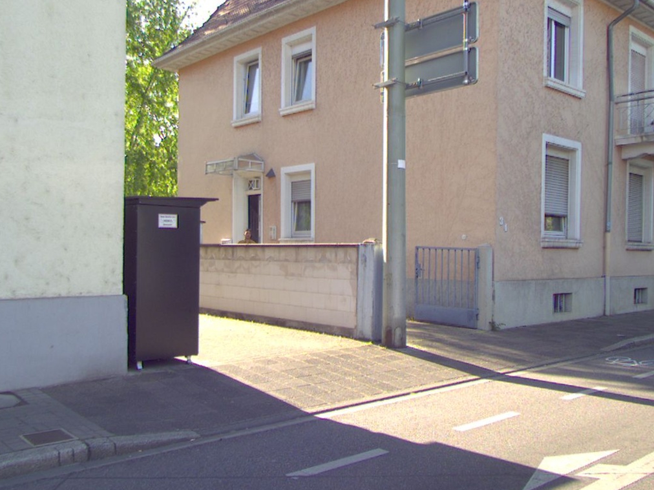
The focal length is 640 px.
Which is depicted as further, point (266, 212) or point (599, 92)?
point (266, 212)

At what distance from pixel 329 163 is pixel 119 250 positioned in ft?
29.9

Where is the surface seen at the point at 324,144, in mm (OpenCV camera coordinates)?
(-80, -2349, 15746)

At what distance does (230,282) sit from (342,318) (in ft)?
10.5

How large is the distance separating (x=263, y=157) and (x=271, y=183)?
2.55 feet

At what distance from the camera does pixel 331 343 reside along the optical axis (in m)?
9.41

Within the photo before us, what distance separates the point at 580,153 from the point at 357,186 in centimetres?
496

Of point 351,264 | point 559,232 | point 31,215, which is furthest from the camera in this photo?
point 559,232

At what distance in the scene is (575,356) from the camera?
10049 mm

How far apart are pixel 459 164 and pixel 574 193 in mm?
3396

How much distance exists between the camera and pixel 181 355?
8.11m

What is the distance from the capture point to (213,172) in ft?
63.3

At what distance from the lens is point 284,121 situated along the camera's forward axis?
1681 centimetres

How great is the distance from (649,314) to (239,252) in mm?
9684

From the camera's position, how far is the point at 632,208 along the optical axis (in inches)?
667

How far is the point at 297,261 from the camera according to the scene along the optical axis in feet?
36.9

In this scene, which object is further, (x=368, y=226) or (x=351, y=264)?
(x=368, y=226)

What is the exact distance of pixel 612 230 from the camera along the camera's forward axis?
51.0 feet

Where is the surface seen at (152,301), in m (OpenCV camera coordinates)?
(-2.05, 0.64, 7.37)

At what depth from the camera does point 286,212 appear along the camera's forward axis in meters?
16.9

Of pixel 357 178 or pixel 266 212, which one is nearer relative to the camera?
pixel 357 178

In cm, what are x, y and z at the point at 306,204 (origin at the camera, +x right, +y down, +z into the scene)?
(-57, -101, 1693)

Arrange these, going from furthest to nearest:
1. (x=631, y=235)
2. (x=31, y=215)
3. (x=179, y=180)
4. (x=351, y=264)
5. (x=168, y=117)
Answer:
(x=168, y=117) → (x=179, y=180) → (x=631, y=235) → (x=351, y=264) → (x=31, y=215)
